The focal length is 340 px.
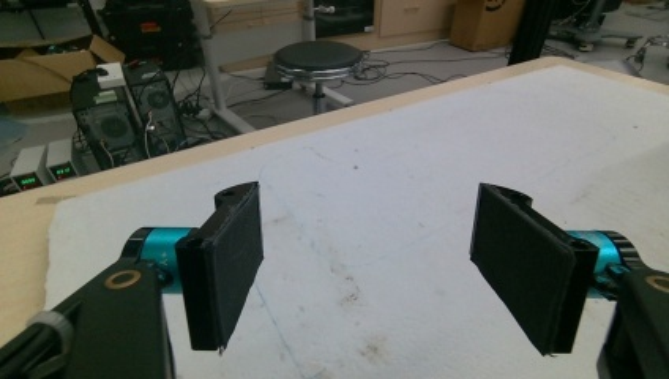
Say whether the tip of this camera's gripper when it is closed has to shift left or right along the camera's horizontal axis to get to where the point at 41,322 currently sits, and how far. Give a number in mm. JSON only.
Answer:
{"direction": "left", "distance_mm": 59}

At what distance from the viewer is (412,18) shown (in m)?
2.860

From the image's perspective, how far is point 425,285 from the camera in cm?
24.5

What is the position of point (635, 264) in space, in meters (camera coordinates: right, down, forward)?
(0.064, 0.016, 0.072)

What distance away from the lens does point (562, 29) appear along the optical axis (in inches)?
124.95

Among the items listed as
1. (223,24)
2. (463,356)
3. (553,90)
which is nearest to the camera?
(463,356)

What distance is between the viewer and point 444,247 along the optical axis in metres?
0.273

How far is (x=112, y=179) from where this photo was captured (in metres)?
0.366

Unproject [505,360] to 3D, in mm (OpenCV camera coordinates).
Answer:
(102, 102, 202)

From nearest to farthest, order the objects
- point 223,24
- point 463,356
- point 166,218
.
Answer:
point 463,356 → point 166,218 → point 223,24

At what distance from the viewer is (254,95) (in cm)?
211.5

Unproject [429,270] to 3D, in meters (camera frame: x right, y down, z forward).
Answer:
(0.071, 0.061, 0.255)

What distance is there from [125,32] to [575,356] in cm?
277.0

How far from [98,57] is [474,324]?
2436mm

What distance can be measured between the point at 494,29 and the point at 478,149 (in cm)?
292.5

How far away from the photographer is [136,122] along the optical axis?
131.7 centimetres

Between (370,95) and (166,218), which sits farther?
(370,95)

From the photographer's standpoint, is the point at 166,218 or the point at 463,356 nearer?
the point at 463,356

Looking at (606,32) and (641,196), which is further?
(606,32)

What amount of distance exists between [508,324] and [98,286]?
233 millimetres

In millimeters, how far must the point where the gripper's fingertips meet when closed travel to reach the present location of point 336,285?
146

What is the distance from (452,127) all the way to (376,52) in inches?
101.86

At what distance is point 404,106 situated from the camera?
1.577 ft

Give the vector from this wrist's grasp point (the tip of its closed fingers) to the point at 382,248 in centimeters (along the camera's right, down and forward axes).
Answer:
(2.8, 4.0, 15.9)

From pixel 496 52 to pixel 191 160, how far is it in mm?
3055

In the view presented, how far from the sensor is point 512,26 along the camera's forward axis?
111.17 inches

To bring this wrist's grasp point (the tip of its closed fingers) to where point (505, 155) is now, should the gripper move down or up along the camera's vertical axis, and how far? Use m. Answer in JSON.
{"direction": "up", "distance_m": 0.045}
